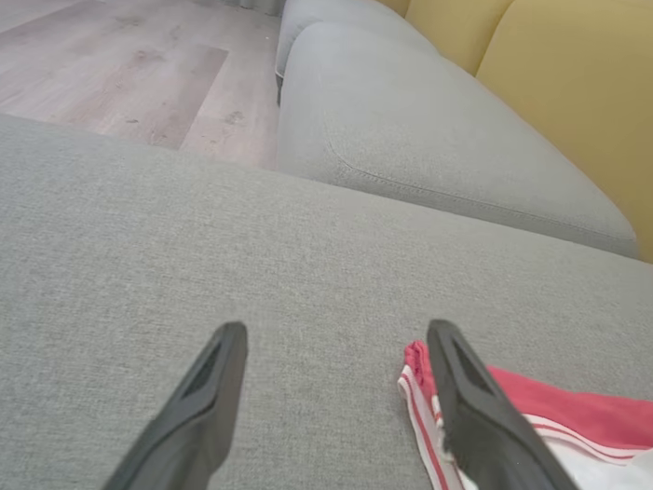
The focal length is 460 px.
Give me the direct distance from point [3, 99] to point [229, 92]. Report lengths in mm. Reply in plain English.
My estimate is 753 millimetres.
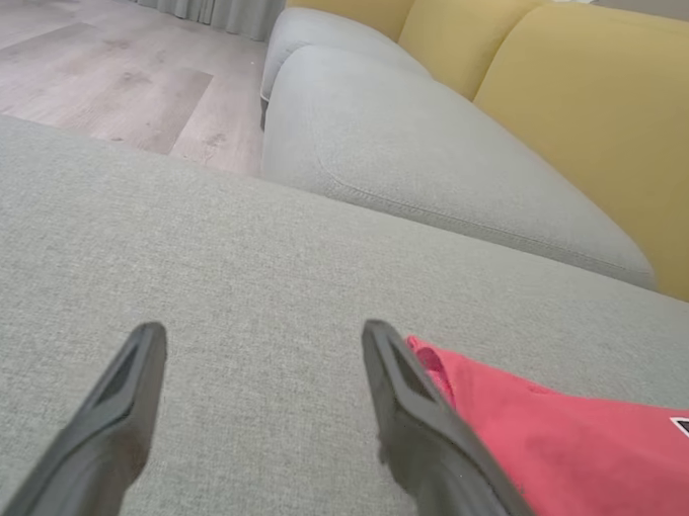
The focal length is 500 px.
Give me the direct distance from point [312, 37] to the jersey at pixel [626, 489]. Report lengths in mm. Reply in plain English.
My estimate is 1721 millimetres.
